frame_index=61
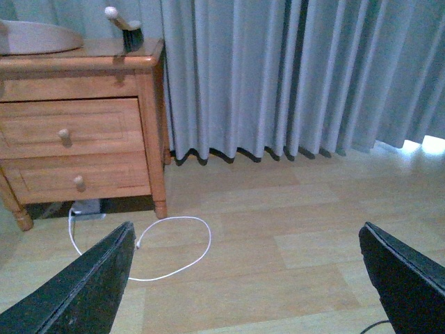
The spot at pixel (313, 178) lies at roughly 45.0 inches from the camera.
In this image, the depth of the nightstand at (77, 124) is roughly 28.1 inches.
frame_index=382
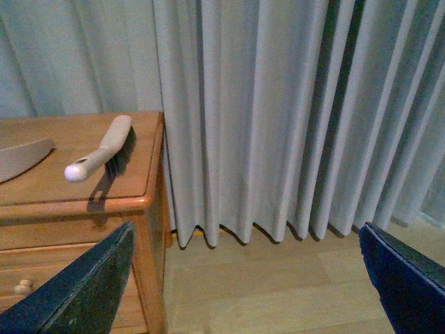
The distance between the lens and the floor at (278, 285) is 34.7 inches.
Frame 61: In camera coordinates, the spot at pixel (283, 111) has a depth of 39.6 inches.
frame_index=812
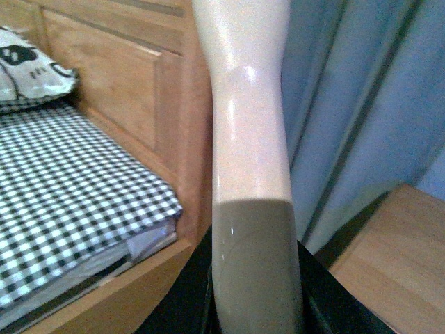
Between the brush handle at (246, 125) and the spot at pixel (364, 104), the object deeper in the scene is the spot at pixel (364, 104).
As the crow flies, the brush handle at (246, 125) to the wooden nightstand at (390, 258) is 23.0 inches.
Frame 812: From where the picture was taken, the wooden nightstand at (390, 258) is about 21.1 inches away.
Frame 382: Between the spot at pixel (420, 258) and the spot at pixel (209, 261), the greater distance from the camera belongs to the spot at pixel (209, 261).
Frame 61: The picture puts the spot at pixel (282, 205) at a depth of 40.0 inches.
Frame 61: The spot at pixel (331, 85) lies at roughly 38.5 inches from the camera.
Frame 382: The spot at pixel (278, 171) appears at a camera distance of 36.0 inches.
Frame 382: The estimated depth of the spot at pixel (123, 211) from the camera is 17.6 inches.
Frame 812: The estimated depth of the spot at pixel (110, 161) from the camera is 22.9 inches.
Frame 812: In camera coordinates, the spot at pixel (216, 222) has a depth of 3.0 inches.
